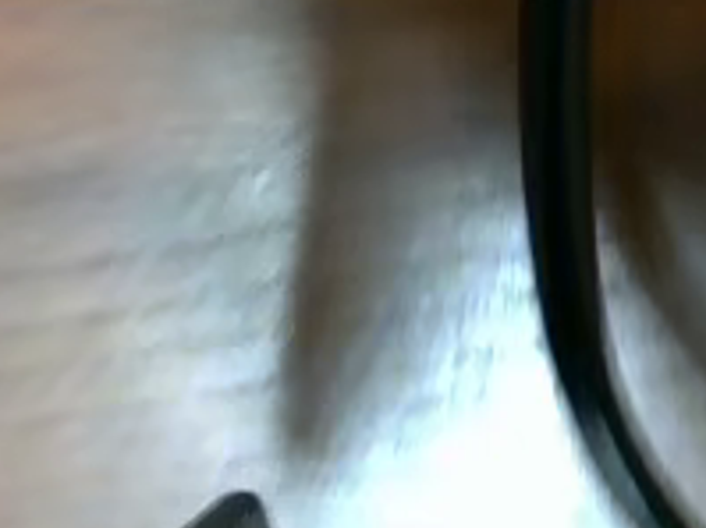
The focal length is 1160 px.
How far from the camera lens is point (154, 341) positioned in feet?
0.35

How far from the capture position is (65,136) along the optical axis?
98 millimetres

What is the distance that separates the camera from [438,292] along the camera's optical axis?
99 millimetres

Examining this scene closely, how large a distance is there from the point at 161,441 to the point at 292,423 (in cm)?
1.3

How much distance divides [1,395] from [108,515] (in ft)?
0.05

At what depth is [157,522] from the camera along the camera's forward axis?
0.12m

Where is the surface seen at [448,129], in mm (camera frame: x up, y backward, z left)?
(11, -91, -8)

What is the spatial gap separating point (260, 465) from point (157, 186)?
30mm

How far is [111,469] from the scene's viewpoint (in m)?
0.12

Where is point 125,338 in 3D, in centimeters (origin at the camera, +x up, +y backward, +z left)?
(-0.6, -10.7, 1.9)

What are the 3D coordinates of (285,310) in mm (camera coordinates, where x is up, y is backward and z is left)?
(-4, -103, 5)

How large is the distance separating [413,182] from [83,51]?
0.091 ft

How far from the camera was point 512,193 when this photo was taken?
9.2 cm

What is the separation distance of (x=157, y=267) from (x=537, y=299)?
0.03m

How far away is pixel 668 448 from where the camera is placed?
102 millimetres

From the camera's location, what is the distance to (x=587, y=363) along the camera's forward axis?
99mm

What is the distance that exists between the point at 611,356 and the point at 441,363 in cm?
1.5

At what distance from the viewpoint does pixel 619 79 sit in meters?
0.09
